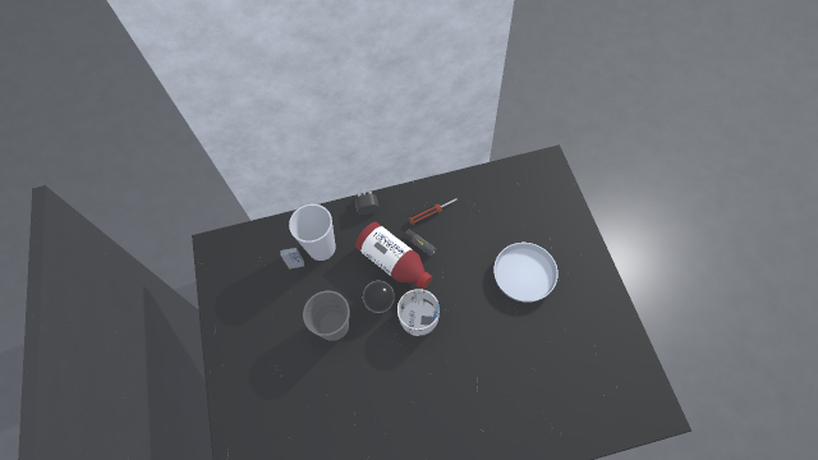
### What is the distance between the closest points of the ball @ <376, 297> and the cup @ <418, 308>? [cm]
1.3cm

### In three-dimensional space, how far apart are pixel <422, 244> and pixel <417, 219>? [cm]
5.6cm

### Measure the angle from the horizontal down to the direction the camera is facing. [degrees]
64°

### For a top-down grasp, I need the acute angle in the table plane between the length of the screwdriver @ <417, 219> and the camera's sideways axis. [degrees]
28°

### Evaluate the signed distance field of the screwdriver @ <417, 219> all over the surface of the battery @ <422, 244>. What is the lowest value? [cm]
1.3cm

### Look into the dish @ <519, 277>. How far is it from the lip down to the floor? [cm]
1.5cm

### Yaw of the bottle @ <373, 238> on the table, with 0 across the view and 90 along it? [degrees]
41°

